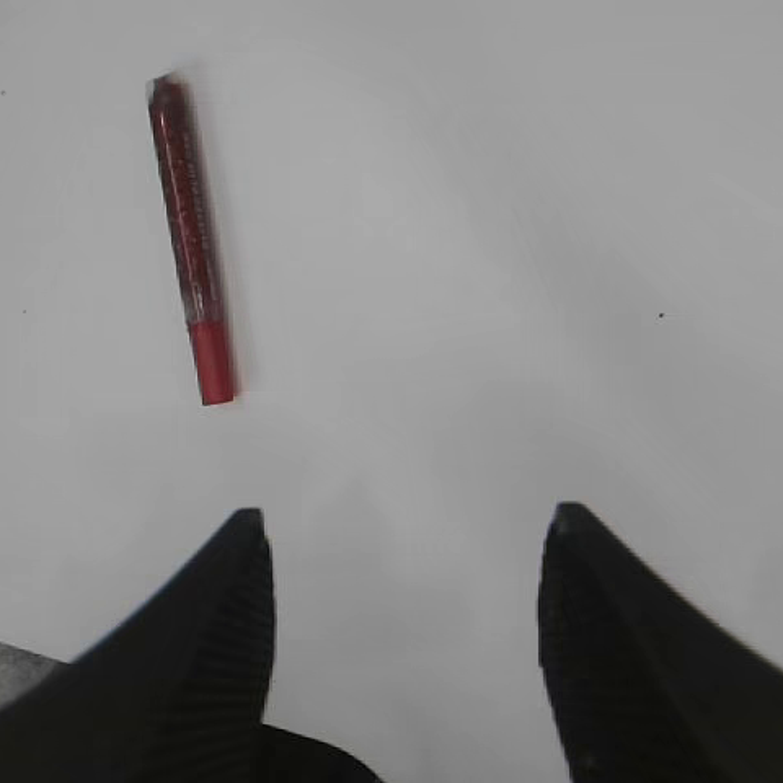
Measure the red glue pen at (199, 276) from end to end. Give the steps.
Actual size ≈ 12.9 cm
Edge pixels: (164, 75), (221, 403)
Size in the image = √((221 − 164)² + (403 − 75)²) = 333 px
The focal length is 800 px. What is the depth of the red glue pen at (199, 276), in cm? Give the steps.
Distance = focal length × actual size ÷ size in the image = 800 × 12.9 ÷ 333 = 31.0 cm
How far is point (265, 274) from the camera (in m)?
0.32
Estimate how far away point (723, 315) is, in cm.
28.5
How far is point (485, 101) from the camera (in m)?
0.30
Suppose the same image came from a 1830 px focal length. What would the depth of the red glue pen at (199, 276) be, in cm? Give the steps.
Distance = focal length × actual size ÷ size in the image = 1830 × 12.9 ÷ 333 = 70.9 cm
